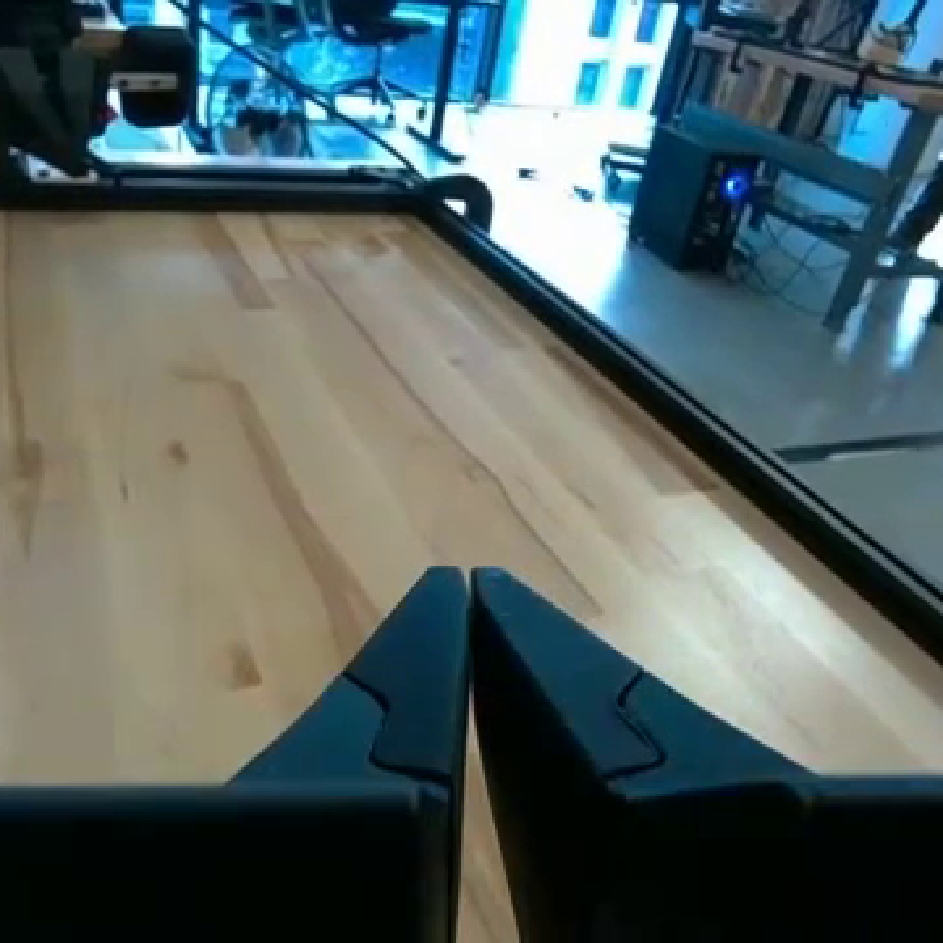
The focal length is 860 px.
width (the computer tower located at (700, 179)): 1.4 feet
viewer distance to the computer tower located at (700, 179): 10.9 feet
